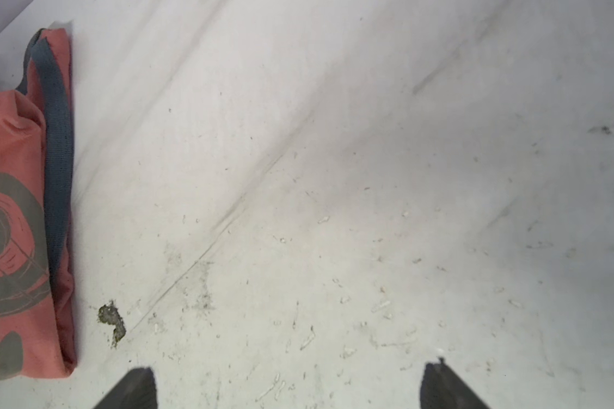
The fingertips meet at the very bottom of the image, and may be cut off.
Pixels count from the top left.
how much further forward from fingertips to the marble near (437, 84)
78 mm
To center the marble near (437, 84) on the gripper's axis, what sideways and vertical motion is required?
57 mm right and 56 mm up
